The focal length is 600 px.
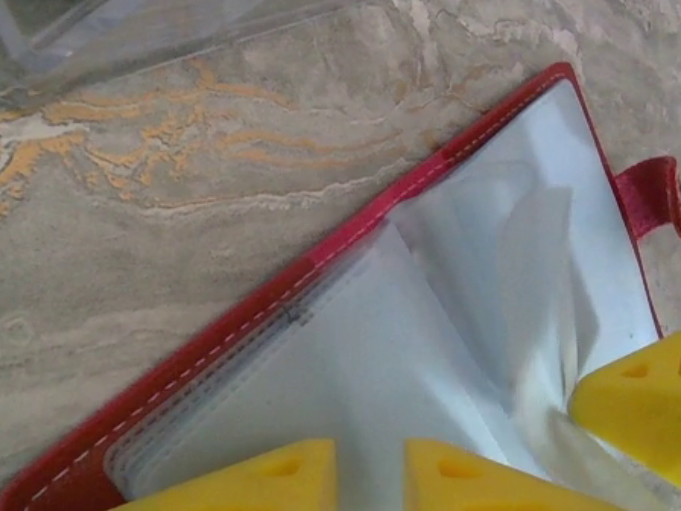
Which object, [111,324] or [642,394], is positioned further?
[642,394]

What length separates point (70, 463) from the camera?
0.08m

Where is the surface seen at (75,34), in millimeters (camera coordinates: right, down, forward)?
(-37, -31, 84)

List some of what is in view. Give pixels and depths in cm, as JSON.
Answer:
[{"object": "table", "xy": [95, 263], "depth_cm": 8.7}]

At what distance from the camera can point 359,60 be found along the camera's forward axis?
0.12 m

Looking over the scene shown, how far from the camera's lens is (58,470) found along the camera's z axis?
0.08m

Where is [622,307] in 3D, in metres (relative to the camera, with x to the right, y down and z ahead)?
(0.081, 0.015, 0.168)

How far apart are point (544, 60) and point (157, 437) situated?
0.14m

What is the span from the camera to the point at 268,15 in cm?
10.7

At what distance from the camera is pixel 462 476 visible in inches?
2.98

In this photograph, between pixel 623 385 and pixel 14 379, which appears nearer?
pixel 14 379

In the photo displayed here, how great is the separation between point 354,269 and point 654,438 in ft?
0.28

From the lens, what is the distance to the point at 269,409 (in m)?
0.10

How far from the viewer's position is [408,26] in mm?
129

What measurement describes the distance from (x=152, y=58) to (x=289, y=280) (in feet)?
0.14

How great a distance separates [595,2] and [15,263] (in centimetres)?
17.7

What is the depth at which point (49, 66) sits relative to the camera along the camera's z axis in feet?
0.27

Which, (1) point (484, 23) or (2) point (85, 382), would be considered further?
(1) point (484, 23)
